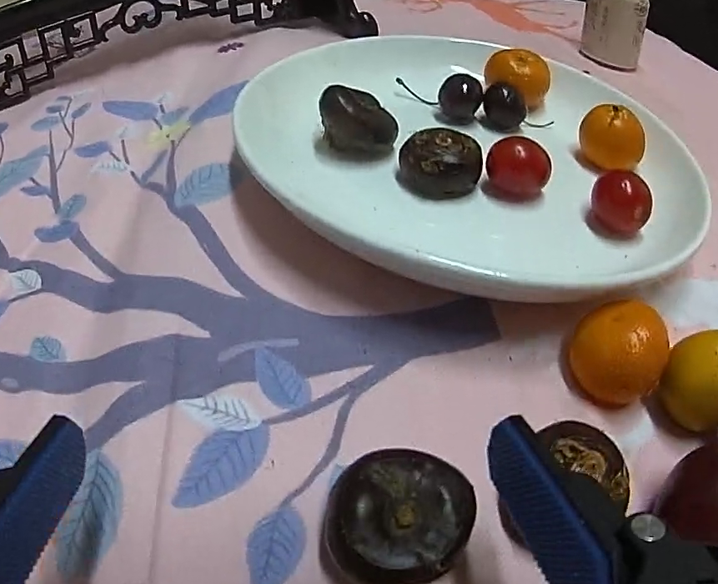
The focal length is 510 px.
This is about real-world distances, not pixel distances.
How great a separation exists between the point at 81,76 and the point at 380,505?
42.7cm

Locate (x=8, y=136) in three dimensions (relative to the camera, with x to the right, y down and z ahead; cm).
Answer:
(-25.7, -11.6, 30.3)

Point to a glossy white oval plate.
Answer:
(459, 254)

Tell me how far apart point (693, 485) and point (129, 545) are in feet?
0.54

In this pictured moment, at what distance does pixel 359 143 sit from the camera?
0.25m

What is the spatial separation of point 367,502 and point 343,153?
18.8cm

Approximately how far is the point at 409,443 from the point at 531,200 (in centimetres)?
14.5

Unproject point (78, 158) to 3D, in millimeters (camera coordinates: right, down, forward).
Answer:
(-171, -83, 275)

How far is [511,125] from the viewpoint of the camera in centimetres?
29.1

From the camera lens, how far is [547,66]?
0.31m

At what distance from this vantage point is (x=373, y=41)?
327mm

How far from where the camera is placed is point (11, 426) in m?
0.15

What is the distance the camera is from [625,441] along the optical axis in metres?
0.16

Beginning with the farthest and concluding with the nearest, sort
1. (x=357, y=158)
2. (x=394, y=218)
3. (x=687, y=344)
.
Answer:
1. (x=357, y=158)
2. (x=394, y=218)
3. (x=687, y=344)

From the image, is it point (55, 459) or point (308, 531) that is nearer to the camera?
point (55, 459)

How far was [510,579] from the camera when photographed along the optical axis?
0.419 ft

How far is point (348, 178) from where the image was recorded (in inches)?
9.75

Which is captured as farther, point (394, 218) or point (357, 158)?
point (357, 158)
